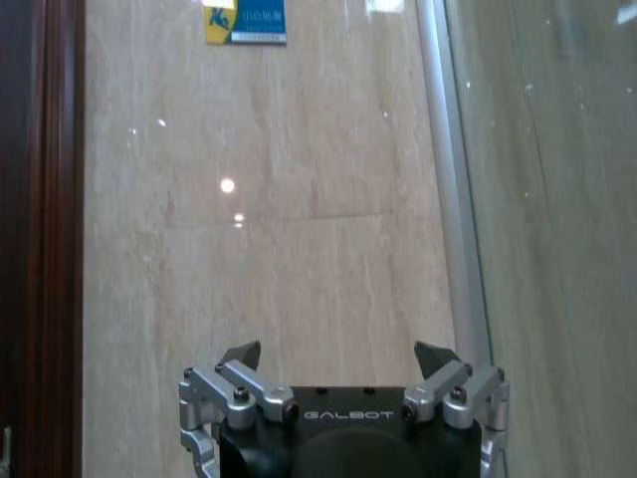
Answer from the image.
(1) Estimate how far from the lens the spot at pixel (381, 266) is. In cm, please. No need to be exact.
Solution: 45 cm
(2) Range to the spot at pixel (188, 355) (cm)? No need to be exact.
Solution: 39 cm
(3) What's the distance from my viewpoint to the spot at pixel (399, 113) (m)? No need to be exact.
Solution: 0.49 m
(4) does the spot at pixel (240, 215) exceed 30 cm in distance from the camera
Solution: Yes
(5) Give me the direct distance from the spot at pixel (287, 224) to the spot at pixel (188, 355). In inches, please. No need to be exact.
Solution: 7 in
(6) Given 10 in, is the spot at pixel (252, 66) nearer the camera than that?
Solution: No
